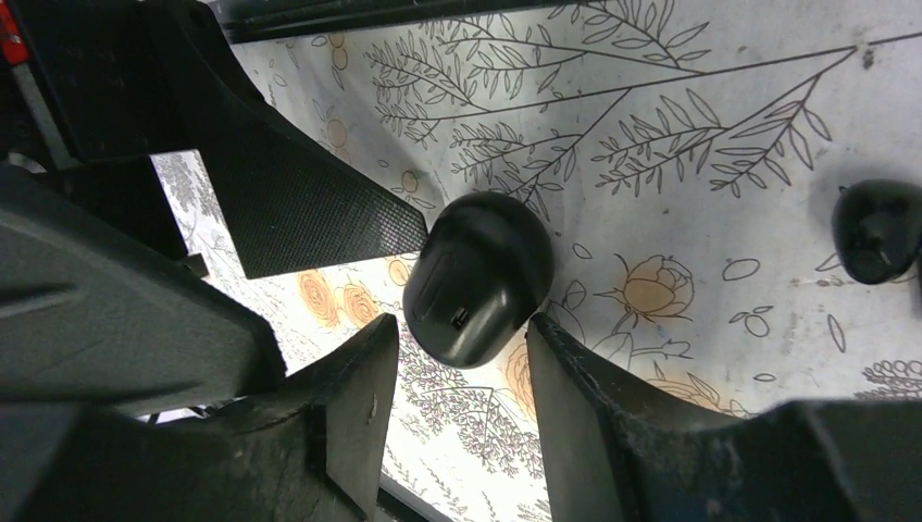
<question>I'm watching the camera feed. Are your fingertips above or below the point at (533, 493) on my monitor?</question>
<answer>Above</answer>
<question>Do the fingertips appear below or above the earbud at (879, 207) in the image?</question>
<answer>Below</answer>
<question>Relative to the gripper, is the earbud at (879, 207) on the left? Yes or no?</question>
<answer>No</answer>
